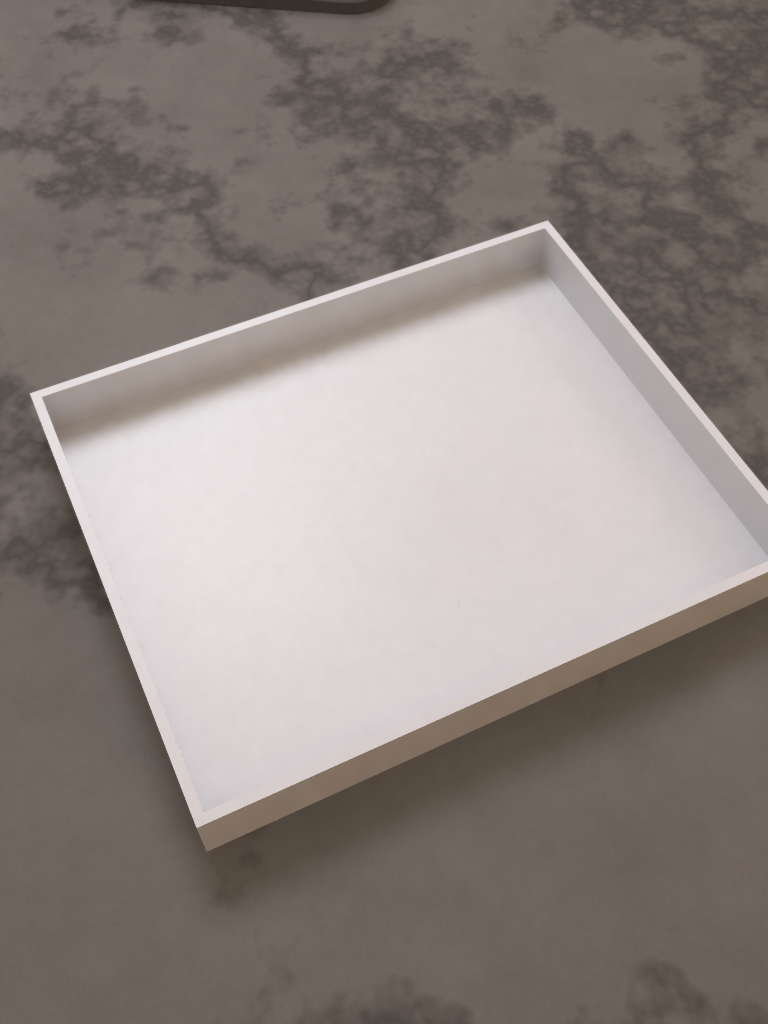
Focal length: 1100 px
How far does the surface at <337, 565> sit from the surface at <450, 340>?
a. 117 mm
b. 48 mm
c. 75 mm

a.

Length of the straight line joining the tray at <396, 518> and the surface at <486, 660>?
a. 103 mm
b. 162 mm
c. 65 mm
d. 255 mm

c.

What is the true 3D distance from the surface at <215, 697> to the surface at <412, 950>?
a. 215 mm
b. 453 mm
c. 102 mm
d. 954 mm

c.

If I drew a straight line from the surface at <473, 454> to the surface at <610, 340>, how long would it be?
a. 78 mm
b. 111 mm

a.

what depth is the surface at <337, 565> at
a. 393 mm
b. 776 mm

a.

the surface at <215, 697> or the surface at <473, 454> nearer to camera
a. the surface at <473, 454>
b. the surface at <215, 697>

b.

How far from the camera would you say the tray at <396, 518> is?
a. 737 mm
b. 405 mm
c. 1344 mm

b.

